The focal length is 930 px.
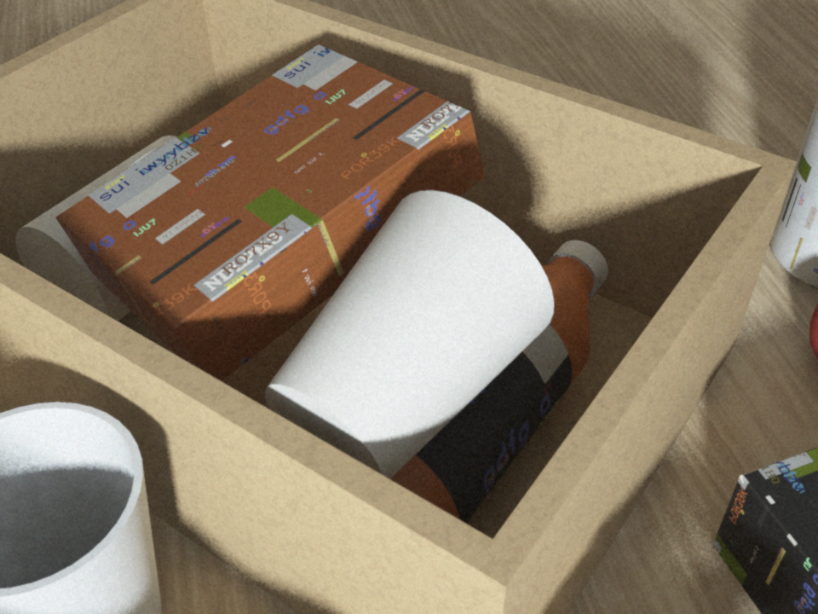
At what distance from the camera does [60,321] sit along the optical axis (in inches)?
14.30

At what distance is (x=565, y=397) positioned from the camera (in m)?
0.482

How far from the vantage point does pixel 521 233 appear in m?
0.543

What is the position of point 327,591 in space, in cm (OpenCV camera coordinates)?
(-3.2, 11.1, 36.5)

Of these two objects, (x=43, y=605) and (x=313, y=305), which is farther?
(x=313, y=305)

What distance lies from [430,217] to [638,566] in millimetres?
186

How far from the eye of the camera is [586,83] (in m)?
0.706

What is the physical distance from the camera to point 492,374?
0.363 meters

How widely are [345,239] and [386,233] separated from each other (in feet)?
0.157

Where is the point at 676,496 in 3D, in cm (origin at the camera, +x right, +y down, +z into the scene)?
(12.6, 9.0, 44.1)

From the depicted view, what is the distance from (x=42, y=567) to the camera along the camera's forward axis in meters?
0.399

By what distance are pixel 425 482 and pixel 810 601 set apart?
0.510ft

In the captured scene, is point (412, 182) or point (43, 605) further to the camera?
point (412, 182)

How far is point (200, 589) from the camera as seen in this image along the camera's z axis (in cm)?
41.0

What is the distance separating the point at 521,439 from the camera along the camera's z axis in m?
0.416

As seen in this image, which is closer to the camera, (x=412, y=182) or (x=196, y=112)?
(x=412, y=182)

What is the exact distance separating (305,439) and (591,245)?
254 mm

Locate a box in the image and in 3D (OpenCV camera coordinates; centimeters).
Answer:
(268, 204), at (-6.2, -4.5, 41.3)
